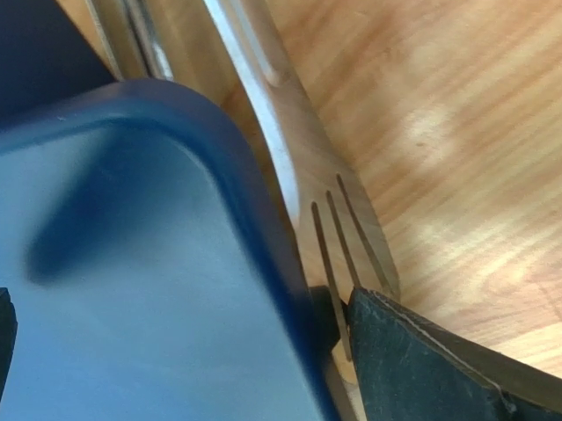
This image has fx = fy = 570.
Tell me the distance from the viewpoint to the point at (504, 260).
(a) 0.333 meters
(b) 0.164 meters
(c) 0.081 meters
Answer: b
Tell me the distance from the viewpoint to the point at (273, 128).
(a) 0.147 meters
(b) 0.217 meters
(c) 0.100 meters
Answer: a
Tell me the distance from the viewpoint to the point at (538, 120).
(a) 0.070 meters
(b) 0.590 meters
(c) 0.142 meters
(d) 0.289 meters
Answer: c
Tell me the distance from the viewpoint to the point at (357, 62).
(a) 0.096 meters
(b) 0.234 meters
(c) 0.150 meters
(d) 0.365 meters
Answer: c
